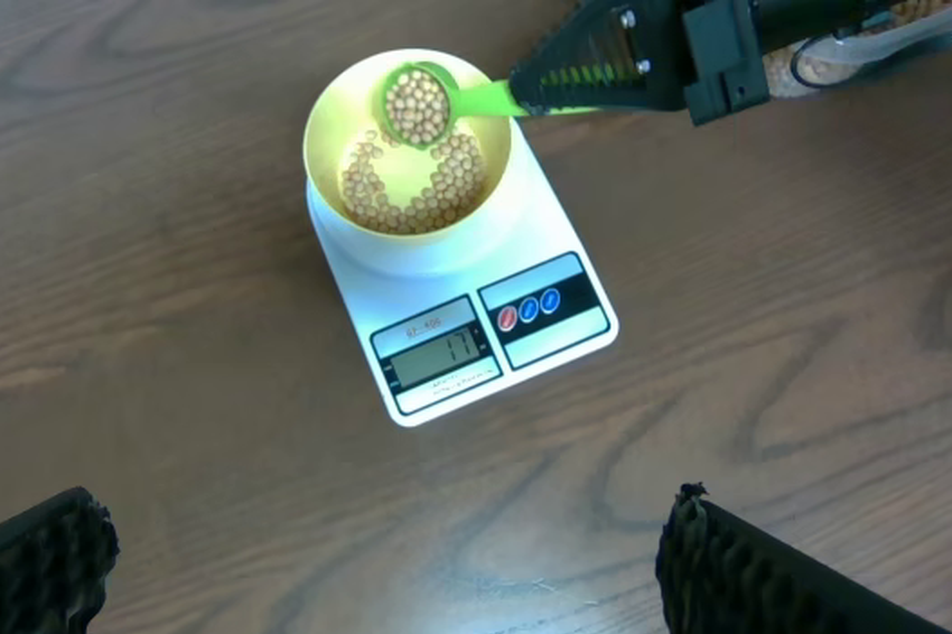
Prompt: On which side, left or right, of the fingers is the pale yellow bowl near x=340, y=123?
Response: left

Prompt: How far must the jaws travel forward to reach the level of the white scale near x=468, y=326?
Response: 25.6 centimetres

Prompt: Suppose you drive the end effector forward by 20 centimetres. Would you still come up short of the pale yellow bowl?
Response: yes

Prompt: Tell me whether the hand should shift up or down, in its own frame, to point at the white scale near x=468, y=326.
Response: down

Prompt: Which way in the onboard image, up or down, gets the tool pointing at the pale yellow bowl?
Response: up

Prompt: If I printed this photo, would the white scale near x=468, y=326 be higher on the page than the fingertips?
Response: yes

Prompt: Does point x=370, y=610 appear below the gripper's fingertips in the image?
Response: yes

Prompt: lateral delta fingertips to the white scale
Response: 4.8 centimetres right

